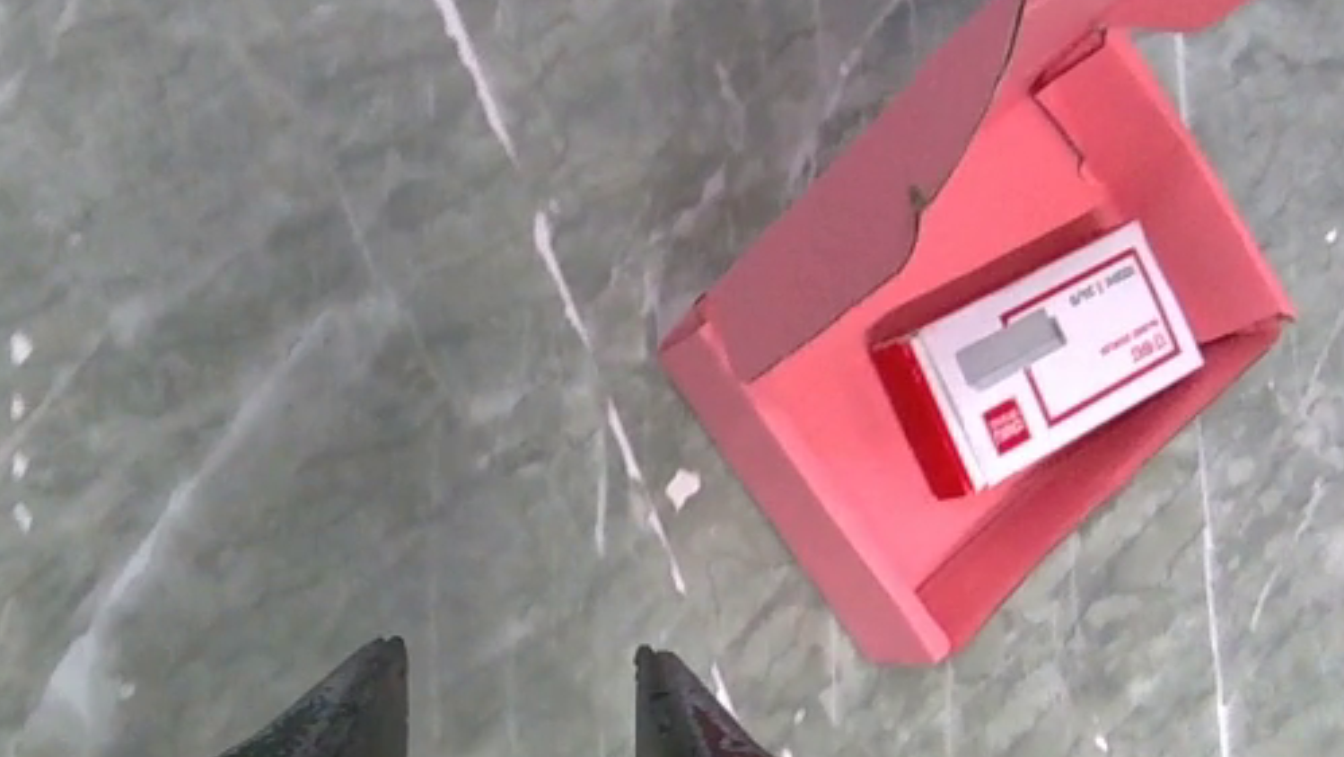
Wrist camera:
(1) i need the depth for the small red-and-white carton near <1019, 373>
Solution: 9.8 inches.
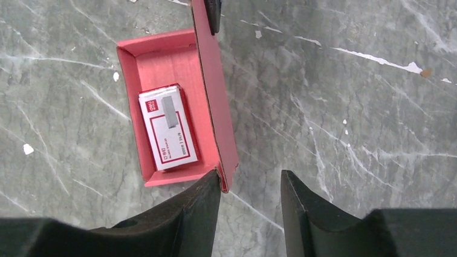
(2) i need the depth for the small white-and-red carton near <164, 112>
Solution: 9.2 inches.
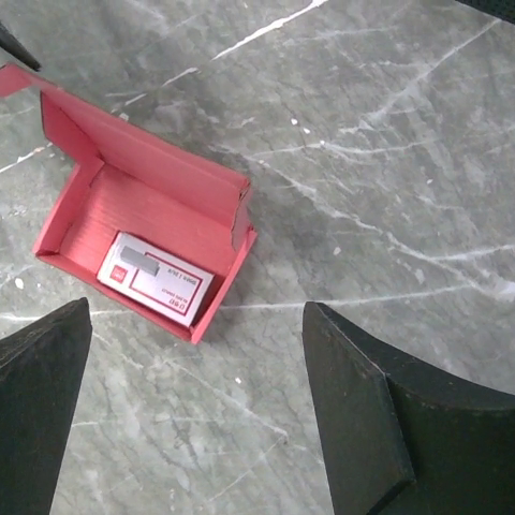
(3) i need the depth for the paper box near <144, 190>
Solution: 13.0 inches.
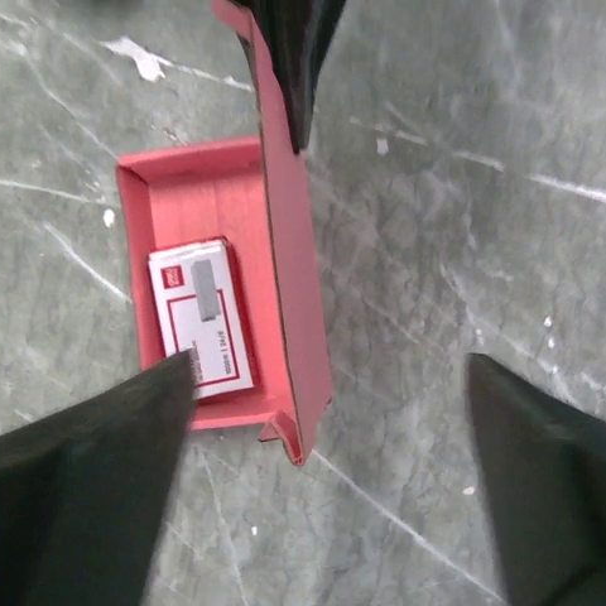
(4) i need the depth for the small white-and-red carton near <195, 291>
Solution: 10.1 inches.
